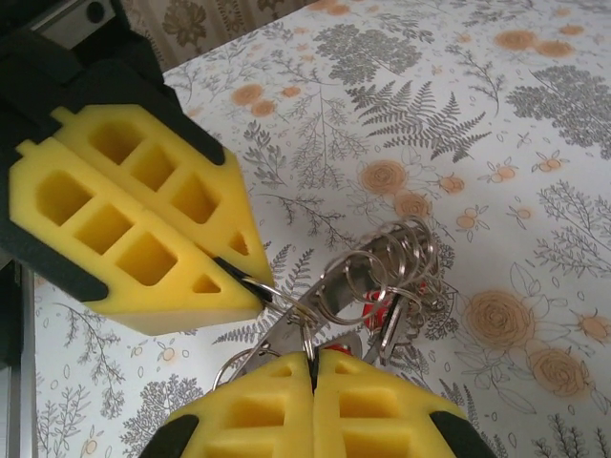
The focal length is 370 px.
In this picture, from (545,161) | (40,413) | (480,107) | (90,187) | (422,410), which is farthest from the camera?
(480,107)

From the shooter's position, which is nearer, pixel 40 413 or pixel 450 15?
pixel 40 413

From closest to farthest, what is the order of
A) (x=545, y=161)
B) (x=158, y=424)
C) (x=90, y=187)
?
(x=90, y=187), (x=158, y=424), (x=545, y=161)

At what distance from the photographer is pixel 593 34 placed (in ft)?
1.25

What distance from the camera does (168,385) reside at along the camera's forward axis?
257 millimetres

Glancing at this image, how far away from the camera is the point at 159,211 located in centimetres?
8.8

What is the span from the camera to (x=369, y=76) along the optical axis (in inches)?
16.44

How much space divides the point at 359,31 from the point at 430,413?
1.664ft

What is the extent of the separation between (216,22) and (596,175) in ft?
1.82

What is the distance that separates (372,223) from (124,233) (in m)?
0.24

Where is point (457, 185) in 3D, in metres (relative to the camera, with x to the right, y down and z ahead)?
(0.123, -0.035, 0.306)

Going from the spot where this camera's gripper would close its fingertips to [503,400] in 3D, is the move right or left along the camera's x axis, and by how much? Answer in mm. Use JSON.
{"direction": "right", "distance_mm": 111}

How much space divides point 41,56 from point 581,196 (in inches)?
12.95

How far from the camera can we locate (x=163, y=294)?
0.09 meters

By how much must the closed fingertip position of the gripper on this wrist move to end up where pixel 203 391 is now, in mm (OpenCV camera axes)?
(-72, 74, 156)

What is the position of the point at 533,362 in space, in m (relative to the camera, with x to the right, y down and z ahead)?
(0.134, 0.079, 0.220)

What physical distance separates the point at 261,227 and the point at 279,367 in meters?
0.25

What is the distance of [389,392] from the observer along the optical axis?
0.07m

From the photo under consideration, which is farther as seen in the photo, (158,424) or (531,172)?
(531,172)

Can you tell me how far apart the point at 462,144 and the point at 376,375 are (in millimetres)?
301

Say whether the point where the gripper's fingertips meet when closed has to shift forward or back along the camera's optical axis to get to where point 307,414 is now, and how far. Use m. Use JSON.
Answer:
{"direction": "back", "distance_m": 0.029}

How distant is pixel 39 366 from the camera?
0.29 metres

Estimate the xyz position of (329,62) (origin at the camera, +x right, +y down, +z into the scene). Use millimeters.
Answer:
(26, -201, 450)

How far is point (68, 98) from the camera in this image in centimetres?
8.7

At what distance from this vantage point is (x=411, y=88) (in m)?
0.39

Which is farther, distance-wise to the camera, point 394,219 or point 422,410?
point 394,219

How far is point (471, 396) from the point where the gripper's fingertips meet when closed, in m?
0.17
